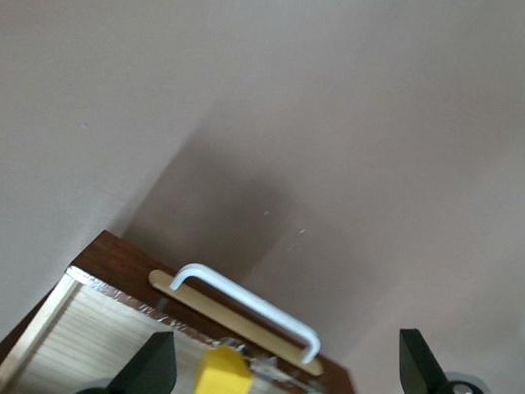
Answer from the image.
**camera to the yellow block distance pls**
Approx. 36.7 centimetres.

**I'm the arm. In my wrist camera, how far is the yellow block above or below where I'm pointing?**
Down: 13.6 centimetres.

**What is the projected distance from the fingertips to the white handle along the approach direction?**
Approx. 18.8 centimetres.

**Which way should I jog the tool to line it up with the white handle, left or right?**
Left.

